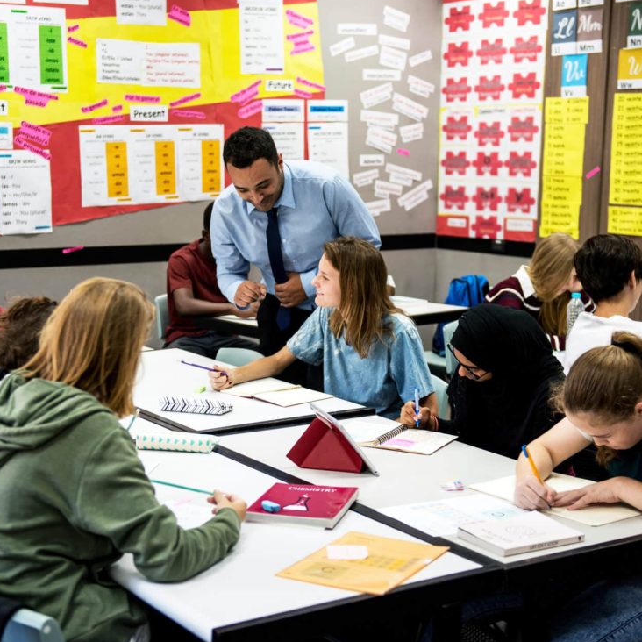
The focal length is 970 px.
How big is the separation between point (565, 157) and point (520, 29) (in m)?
0.83

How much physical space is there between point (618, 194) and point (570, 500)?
3350mm

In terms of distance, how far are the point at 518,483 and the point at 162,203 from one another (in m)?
3.59

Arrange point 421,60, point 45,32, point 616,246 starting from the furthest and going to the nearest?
point 421,60
point 45,32
point 616,246

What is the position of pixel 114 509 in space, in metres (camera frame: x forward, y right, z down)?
(1.65, -0.35, 0.32)

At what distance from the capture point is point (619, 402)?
205 centimetres

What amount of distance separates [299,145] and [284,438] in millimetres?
3366

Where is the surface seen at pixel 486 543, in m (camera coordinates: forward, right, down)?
(1.88, 0.32, 0.43)

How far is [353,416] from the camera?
300 centimetres

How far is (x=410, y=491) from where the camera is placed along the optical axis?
2259 mm

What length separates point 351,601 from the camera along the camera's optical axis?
64.9 inches

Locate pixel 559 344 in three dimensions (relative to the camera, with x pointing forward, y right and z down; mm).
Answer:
(4179, 1026, 100)

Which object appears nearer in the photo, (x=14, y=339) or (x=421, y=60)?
(x=14, y=339)

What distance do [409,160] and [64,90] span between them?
2.27 m

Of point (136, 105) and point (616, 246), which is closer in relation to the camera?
point (616, 246)

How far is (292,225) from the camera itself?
381 centimetres

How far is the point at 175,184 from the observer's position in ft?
17.7

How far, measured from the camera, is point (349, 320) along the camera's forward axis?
3154mm

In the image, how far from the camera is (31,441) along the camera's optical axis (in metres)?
1.63

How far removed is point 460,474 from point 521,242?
358 cm

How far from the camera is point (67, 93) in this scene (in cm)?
501

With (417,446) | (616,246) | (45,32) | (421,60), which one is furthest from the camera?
(421,60)

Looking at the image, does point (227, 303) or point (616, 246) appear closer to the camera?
point (616, 246)
